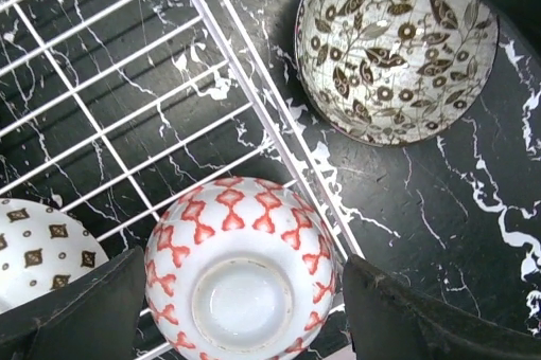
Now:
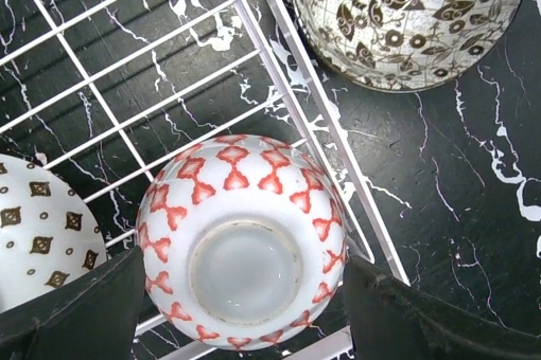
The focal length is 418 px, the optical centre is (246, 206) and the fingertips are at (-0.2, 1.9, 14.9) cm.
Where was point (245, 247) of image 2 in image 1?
[242, 282]
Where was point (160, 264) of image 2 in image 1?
[167, 297]
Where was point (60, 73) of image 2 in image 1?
[75, 123]
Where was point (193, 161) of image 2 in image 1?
[195, 204]
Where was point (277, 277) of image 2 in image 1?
[271, 309]
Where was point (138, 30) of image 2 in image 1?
[144, 83]
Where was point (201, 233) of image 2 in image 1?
[202, 270]
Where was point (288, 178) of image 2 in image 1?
[279, 218]
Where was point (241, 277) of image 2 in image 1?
[239, 309]
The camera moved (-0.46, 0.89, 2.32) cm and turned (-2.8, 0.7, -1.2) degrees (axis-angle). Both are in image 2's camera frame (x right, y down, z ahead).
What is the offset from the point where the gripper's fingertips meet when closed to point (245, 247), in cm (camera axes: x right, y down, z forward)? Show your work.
Match in image 1: (242, 282)
Lens distortion: small
With the camera's turn undone = (242, 282) rotated by (2.8, -0.7, 1.2) degrees = (236, 261)
Disparity in y = 261 − 247 = 14 px
Pixels from centre = 261 − 206 = 55 px
Depth = (focal length × move down − pixels from centre × move ahead) / disparity = (418 × 0.89 − 55 × 2.32) / 14 = (372.02 − 127.6) / 14 = 244.42 / 14 = 17.5 cm
Right of the camera = (x − centre x) × depth / focal length = (245 − 246) × 17.5 / 418 = 0.0 cm
Down from the camera = (y − centre y) × depth / focal length = (247 − 206) × 17.5 / 418 = 1.7 cm
From the fingertips = (right, down, depth) − fingertips = (0.0, 1.7, 17.5) − (-0.2, 1.9, 14.9) = (0.2, -0.2, 2.6) cm
Between the fingers? no
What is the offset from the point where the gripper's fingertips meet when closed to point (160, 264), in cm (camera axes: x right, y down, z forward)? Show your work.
Match in image 1: (167, 297)
Lens distortion: small, but there's too little parallax to triangulate reliably
Estimated depth ≈ 18.9 cm
Right of the camera = (x − centre x) × depth / focal length = (160 − 246) × 18.9 / 418 = -3.9 cm
Down from the camera = (y − centre y) × depth / focal length = (264 − 206) × 18.9 / 418 = 2.6 cm
From the fingertips = (right, down, depth) − fingertips = (-3.9, 2.6, 18.9) − (-0.2, 1.9, 14.9) = (-3.7, 0.7, 4.0) cm
Between the fingers? no
